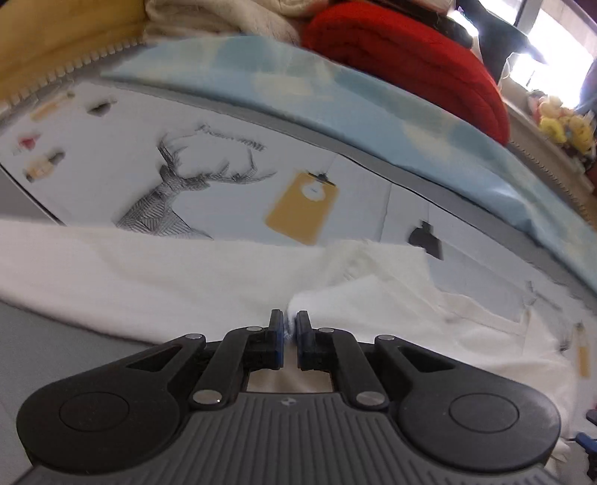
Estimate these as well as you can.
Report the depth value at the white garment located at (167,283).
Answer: 24.3cm
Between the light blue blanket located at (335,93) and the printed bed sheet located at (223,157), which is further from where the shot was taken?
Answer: the light blue blanket
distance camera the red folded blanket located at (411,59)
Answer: 47.3cm
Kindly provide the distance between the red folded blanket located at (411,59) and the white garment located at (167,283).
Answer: 64.1cm
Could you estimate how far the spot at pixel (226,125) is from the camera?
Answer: 42.1cm
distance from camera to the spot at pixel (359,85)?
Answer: 53.7cm
